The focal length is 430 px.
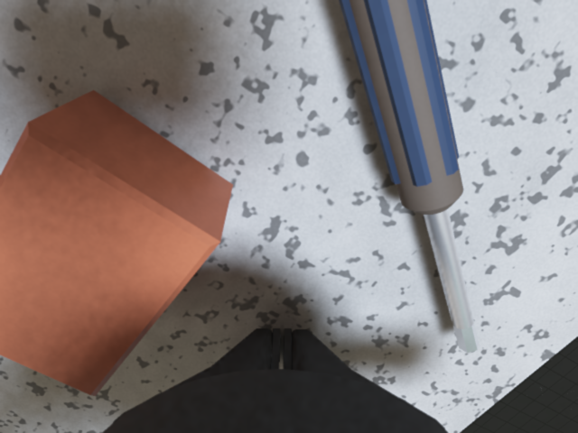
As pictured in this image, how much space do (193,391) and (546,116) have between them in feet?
0.327

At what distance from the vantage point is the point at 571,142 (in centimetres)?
10.6

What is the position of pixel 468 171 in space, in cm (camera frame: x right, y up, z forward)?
(4.6, 1.1, 10.9)

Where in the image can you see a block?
[97, 237]

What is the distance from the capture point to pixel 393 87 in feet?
0.277

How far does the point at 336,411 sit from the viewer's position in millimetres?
58

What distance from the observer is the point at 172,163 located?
0.307 ft

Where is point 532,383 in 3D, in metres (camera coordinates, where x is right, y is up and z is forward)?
(0.650, -0.447, 1.140)

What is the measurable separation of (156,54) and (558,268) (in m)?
0.122

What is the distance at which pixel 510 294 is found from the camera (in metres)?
0.127

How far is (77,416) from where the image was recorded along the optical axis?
0.145 metres

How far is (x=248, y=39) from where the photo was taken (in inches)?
3.68

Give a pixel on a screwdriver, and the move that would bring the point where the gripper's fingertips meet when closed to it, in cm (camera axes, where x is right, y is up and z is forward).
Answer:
(414, 129), offset (2.8, 5.9, -4.4)

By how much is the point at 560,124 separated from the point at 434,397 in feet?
0.313

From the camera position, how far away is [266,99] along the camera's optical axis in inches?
3.91
